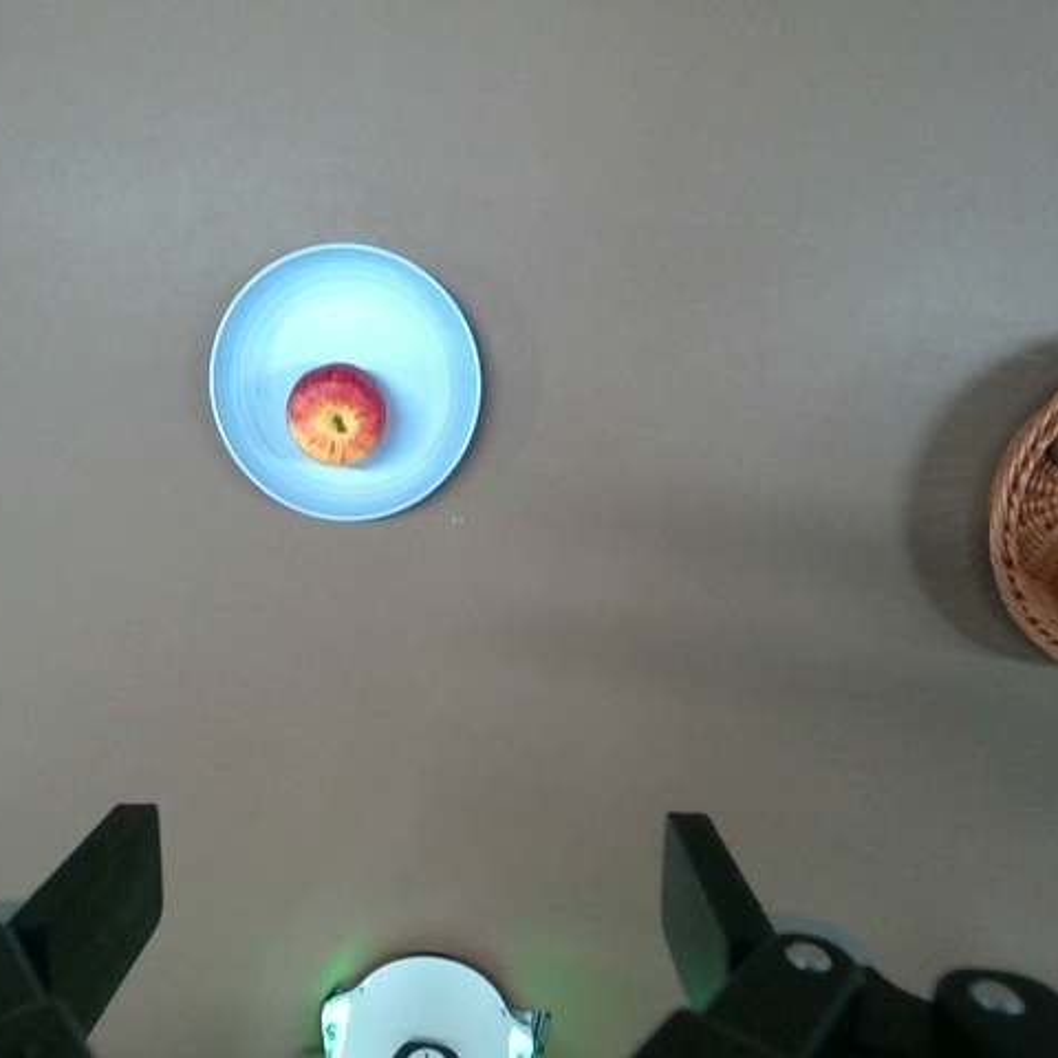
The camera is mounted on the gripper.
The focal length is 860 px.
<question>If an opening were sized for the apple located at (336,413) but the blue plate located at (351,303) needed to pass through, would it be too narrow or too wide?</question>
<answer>Too narrow.</answer>
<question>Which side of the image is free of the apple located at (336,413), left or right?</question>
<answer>Right.</answer>
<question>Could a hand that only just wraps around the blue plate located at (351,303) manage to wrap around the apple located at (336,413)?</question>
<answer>Yes.</answer>
